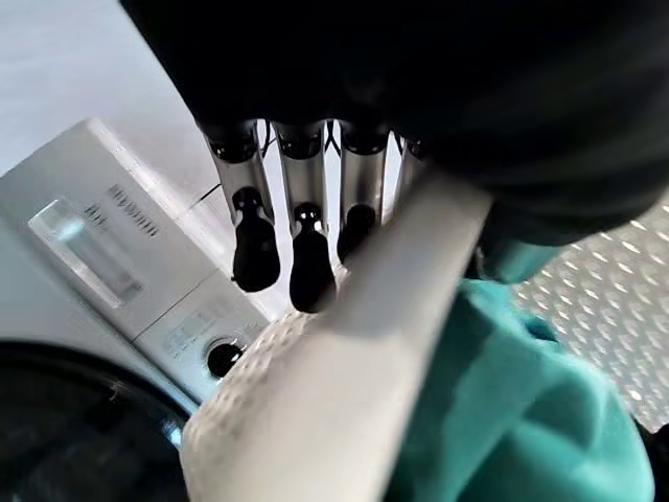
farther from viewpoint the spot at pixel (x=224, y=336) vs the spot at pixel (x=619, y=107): the spot at pixel (x=224, y=336)
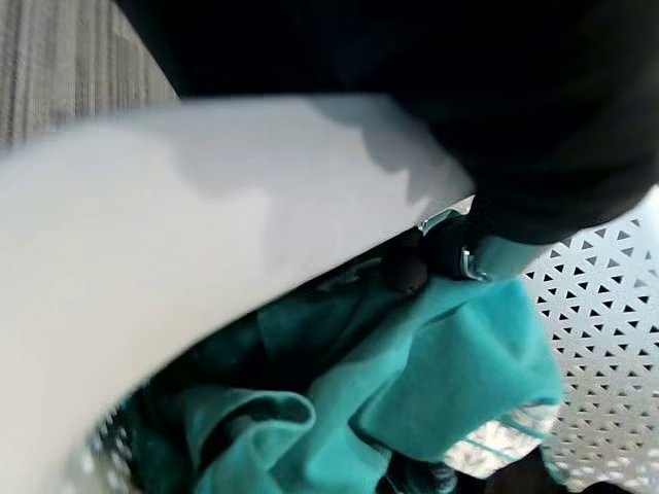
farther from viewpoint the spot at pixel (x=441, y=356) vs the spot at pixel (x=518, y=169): the spot at pixel (x=441, y=356)
